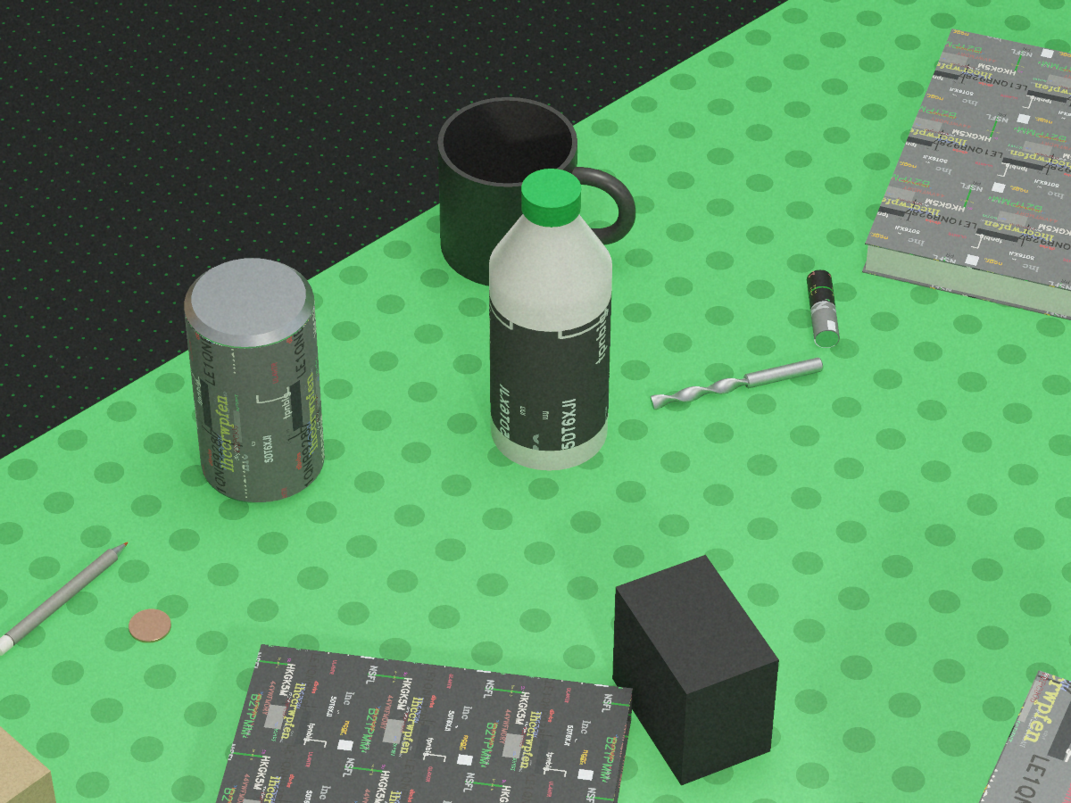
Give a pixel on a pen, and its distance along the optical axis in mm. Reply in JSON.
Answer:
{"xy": [60, 598], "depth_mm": 1527}

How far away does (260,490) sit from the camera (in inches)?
61.85

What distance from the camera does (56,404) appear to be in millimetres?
2800

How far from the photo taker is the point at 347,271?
1.71m

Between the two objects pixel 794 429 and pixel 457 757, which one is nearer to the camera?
pixel 457 757

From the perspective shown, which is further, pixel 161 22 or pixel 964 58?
pixel 161 22

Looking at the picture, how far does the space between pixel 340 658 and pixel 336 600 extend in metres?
0.07

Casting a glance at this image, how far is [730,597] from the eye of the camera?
144.6cm

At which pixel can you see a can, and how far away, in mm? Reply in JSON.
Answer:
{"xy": [255, 379], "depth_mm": 1514}

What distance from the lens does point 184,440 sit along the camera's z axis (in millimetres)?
1617

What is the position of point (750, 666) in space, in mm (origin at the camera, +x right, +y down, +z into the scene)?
(101, 125, 1415)

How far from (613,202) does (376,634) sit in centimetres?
35.8

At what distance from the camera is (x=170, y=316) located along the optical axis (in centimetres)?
288.6

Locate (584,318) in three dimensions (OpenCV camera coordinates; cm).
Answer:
(2.5, -4.2, 153.0)

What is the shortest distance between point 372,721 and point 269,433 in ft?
0.58

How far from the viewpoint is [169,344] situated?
9.375 ft

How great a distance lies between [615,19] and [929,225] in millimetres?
1548

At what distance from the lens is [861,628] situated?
152.3 centimetres

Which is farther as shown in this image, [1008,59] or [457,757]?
[1008,59]
